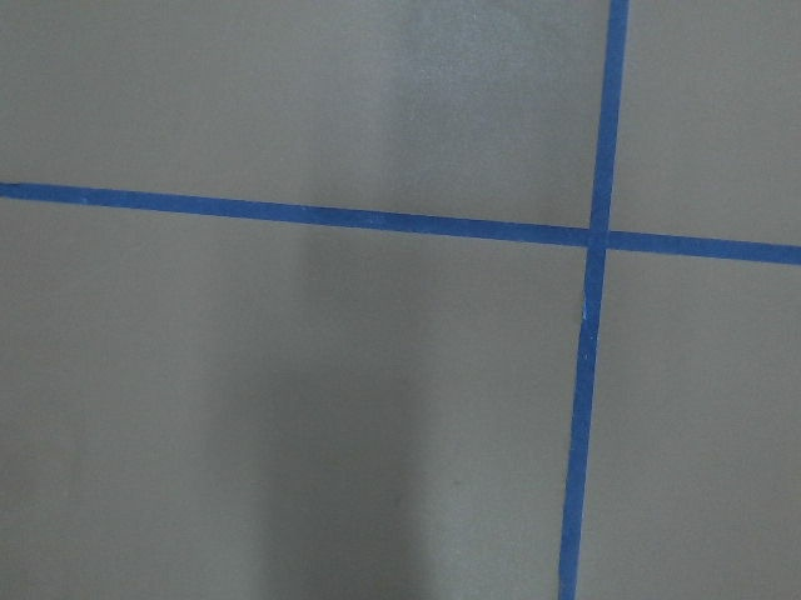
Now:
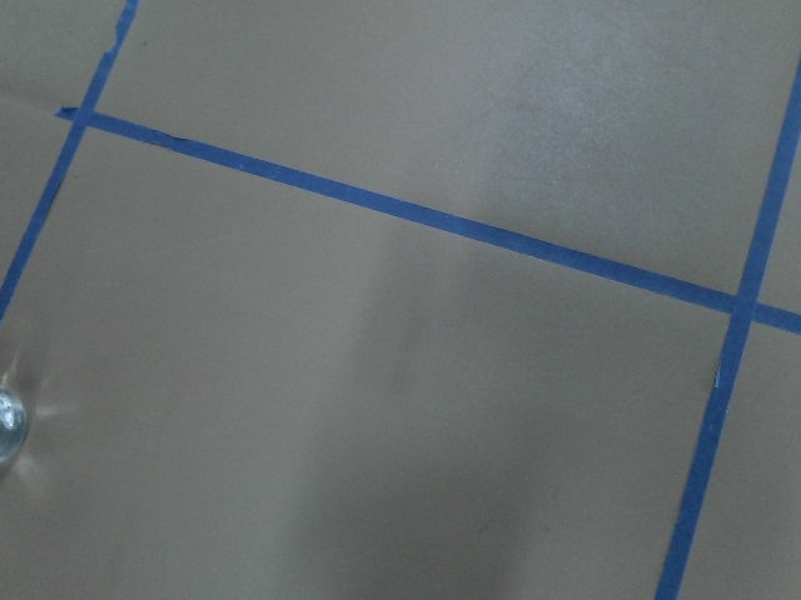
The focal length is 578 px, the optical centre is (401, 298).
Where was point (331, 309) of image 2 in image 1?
[209, 326]
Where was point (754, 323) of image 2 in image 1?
[609, 250]
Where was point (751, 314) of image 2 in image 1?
[605, 243]
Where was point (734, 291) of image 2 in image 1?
[586, 225]
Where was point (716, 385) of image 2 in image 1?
[584, 318]
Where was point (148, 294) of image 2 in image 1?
[23, 351]
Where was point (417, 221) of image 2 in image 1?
[274, 220]
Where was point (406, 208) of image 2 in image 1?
[259, 208]
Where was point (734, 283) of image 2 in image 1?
[585, 217]
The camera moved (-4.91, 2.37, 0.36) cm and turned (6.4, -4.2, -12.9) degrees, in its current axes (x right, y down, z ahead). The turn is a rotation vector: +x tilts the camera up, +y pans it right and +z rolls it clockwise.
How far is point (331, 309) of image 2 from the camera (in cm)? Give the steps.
In image 1: (209, 326)
Lens distortion: small
With the camera's turn undone = (209, 326) rotated by (-6.4, 4.2, 12.9) degrees = (245, 351)
Disparity in x = 245 − 331 = -86 px
Pixels from centre = 245 − 401 = -156 px
Depth = (focal length × move right − pixels from centre × move ahead) / disparity = (578 × (-4.91) − (-156) × 0.36) / (-86) = (-2837.98 − (-56.16)) / (-86) = -2781.82 / (-86) = 32.3 cm
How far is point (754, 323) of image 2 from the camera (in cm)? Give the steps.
In image 1: (609, 250)
Lens distortion: small
With the camera's turn undone = (609, 250) rotated by (-6.4, 4.2, 12.9) degrees = (657, 368)
Disparity in x = 657 − 754 = -97 px
Pixels from centre = 657 − 401 = 256 px
Depth = (focal length × move right − pixels from centre × move ahead) / disparity = (578 × (-4.91) − 256 × 0.36) / (-97) = (-2837.98 − 92.16) / (-97) = -2930.14 / (-97) = 30.2 cm
